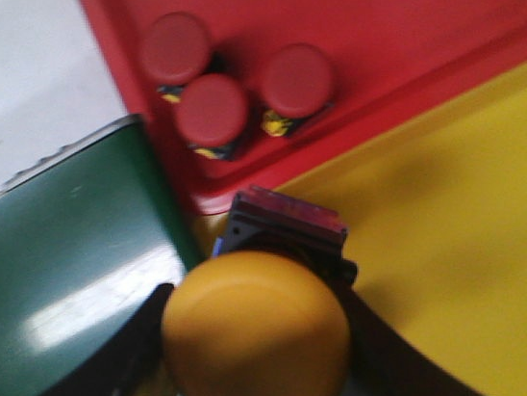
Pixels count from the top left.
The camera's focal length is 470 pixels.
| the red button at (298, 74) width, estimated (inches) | 1.5 |
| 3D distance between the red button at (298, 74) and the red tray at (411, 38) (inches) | 4.6 |
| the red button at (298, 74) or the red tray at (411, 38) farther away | red tray |
